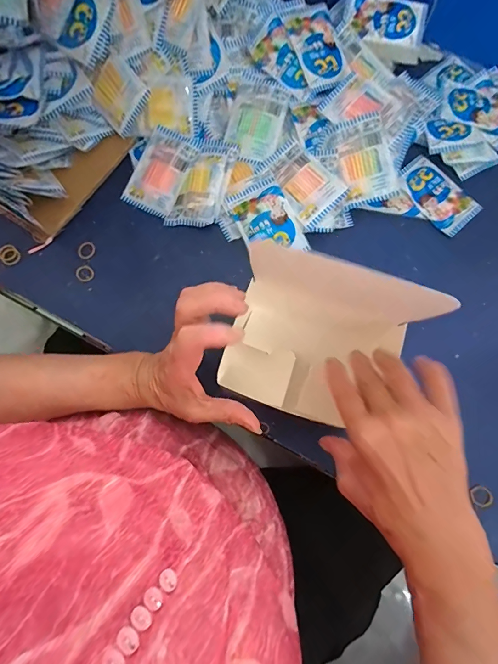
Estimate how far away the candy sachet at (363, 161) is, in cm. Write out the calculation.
Edge pixels: (350, 120), (375, 200)
Real span ≈ 10.0 cm
Span in pixels = sqrt((375 - 350)^2 + (200 - 120)^2) = 84 px
Focal length ≈ 360 px
Depth = focal length * real span / span in pixels = 360 * 10.0 / 84 = 42.9 cm
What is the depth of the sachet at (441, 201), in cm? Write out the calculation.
Edge pixels: (404, 168), (467, 224)
Real span ≈ 10.6 cm
Span in pixels = sqrt((467 - 404)^2 + (224 - 168)^2) = 84 px
Depth = focal length * real span / span in pixels = 360 * 10.6 / 84 = 45.4 cm
